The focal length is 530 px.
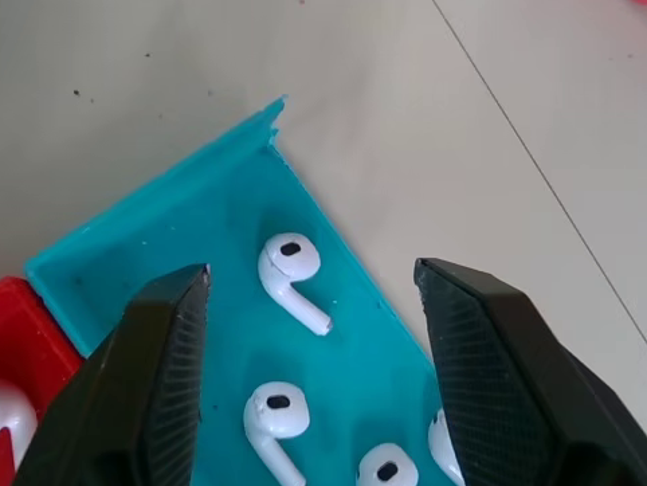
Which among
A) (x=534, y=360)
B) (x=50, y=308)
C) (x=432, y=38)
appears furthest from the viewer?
(x=432, y=38)

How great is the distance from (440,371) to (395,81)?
134 millimetres

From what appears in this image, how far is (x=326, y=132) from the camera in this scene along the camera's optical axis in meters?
0.189

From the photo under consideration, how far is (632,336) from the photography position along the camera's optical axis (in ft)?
0.722

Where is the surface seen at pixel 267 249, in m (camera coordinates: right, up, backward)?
(-0.018, -0.002, -0.167)

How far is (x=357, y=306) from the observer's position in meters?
0.182

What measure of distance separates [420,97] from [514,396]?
0.155 metres

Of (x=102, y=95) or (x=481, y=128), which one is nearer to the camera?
(x=102, y=95)

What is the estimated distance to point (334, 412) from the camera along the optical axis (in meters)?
0.175

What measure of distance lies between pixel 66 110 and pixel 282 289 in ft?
0.285

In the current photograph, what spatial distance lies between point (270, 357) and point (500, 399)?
0.109 metres

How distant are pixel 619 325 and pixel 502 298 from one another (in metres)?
0.169

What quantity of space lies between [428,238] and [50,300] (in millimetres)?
126

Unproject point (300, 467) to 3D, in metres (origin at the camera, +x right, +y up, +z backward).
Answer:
(-0.008, -0.070, -0.169)

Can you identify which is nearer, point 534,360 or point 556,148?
point 534,360

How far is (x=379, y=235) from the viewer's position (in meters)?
0.191

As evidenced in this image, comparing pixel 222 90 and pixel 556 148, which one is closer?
pixel 222 90

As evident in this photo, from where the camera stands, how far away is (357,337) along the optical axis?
0.181 metres

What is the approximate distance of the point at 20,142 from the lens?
0.154m

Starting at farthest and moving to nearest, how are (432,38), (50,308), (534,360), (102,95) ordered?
(432,38)
(102,95)
(50,308)
(534,360)

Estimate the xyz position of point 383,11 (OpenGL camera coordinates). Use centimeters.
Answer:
(2.2, 8.7, -20.2)

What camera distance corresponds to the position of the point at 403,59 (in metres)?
0.202

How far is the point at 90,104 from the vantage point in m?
0.163
